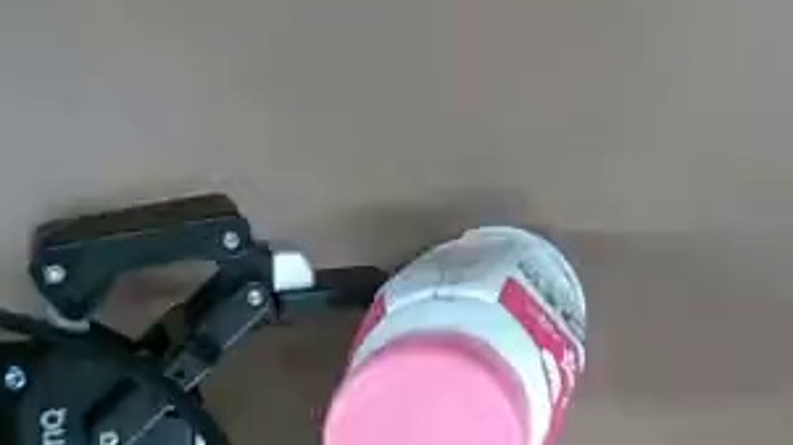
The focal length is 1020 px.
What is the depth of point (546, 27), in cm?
38.4
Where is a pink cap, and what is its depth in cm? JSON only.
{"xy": [425, 435], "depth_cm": 19.4}
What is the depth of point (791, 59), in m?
0.380
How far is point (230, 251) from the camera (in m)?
0.308
